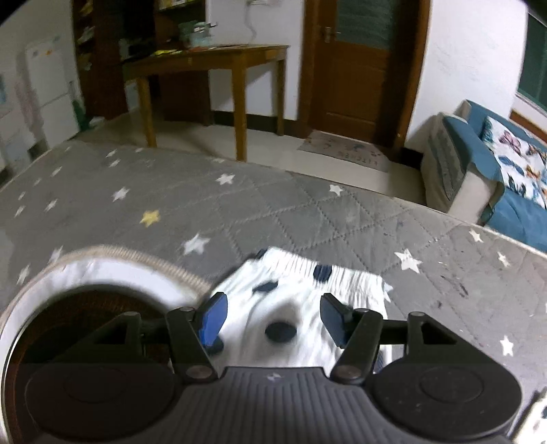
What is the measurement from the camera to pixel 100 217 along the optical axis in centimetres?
26.1

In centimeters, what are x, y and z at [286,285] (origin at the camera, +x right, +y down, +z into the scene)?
(1.0, 3.8, 19.2)

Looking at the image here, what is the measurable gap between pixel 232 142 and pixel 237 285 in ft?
6.17

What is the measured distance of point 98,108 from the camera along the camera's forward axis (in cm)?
249.4

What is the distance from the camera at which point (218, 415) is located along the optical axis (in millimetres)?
42

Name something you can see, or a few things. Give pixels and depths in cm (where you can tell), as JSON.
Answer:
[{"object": "blue sofa", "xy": [496, 174]}, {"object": "wooden side table", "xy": [212, 65], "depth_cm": 105.9}, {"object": "wooden door", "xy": [362, 68], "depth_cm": 157.0}]

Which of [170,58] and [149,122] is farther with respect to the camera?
[149,122]

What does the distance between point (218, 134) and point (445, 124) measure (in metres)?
1.74

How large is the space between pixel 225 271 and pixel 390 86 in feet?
6.71

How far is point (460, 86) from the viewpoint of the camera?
1.16m

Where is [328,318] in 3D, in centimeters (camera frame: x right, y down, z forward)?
(2.6, 3.9, 11.6)

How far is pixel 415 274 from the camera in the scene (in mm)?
213

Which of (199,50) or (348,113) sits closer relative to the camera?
(199,50)

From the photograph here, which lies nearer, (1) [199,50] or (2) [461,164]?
(2) [461,164]

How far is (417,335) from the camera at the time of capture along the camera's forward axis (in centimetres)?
6.7

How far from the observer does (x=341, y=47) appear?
4.973ft

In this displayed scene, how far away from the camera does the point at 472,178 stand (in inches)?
32.77

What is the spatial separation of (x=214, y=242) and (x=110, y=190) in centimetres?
19.6
